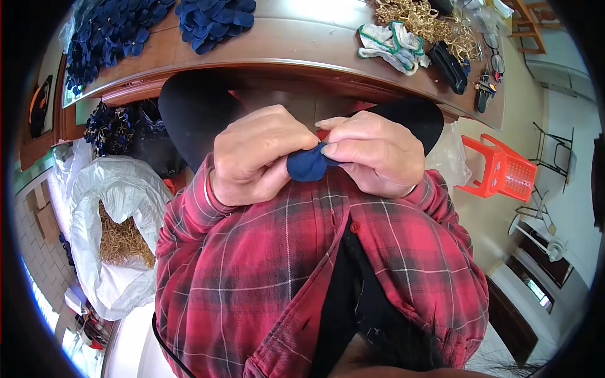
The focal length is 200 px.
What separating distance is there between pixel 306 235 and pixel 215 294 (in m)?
0.10

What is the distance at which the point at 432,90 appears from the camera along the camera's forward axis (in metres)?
0.29

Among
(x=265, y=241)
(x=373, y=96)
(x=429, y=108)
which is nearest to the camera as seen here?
(x=265, y=241)

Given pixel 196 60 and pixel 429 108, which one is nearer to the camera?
pixel 196 60

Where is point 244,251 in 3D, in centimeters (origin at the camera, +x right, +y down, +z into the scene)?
(-5.8, 6.0, 15.6)

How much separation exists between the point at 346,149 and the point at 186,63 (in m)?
0.27

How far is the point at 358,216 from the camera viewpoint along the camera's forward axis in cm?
17.9

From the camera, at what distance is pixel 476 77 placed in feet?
0.99

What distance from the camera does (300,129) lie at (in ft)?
0.47

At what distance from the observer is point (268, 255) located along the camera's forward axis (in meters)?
0.15

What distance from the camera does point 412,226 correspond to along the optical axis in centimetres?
16.7

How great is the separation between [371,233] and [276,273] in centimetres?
9.0

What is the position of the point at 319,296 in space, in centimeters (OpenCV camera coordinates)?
(0.6, 7.7, 11.5)

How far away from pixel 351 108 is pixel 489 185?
939 millimetres

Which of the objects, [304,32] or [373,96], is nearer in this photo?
[304,32]

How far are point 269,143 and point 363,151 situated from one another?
0.07 meters

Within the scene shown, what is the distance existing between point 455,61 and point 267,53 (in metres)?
0.35

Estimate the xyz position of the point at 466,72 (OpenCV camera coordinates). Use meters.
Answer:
(0.343, -0.245, 0.272)

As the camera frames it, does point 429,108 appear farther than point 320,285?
Yes

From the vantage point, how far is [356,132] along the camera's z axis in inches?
5.41

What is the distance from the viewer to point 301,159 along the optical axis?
0.15 m

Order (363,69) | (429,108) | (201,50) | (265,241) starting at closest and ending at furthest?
(265,241), (201,50), (363,69), (429,108)

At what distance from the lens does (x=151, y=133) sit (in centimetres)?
54.6
